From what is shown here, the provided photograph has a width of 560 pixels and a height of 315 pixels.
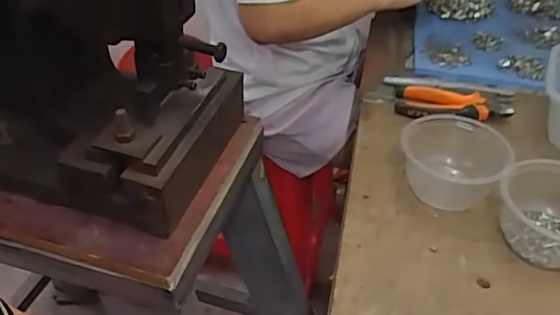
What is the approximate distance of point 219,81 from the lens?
651 millimetres

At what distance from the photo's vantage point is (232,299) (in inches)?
43.46

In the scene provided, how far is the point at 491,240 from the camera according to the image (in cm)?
53.7

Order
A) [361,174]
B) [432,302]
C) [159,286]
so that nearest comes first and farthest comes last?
[432,302]
[159,286]
[361,174]

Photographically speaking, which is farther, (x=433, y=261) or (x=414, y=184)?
(x=414, y=184)

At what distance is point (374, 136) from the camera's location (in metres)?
0.656

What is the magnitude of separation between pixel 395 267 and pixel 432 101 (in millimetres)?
287

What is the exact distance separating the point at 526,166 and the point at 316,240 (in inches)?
31.72

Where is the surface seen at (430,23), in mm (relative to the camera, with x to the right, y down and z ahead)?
(255, -227, 880)

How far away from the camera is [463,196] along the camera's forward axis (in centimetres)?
56.9

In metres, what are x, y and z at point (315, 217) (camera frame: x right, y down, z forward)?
(0.086, 0.146, 1.273)

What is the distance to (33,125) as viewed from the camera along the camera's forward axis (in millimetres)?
607

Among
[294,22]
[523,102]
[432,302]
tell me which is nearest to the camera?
[432,302]

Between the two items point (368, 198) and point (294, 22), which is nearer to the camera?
point (368, 198)

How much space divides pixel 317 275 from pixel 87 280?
0.836 meters

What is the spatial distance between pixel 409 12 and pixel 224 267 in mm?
797

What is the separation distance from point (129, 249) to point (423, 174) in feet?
1.083

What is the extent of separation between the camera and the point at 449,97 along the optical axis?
2.290 ft

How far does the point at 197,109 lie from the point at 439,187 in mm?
290

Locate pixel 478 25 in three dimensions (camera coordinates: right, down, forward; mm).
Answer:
(350, -232, 914)

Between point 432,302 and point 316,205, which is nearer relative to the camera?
point 432,302

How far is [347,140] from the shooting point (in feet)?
3.065

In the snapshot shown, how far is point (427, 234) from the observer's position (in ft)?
1.764
